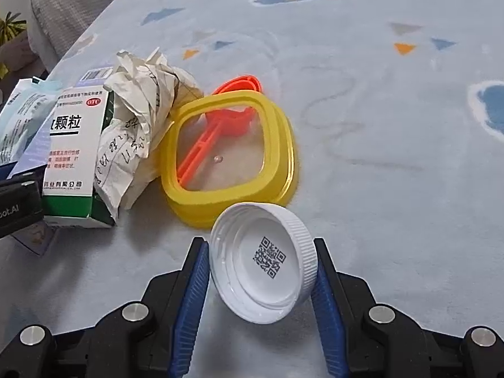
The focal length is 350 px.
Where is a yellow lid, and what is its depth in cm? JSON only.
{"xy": [228, 147], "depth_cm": 19.9}
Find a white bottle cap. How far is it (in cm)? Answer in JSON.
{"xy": [262, 250], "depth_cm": 12.1}
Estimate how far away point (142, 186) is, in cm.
16.8
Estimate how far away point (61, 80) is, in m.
0.34
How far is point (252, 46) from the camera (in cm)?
26.5
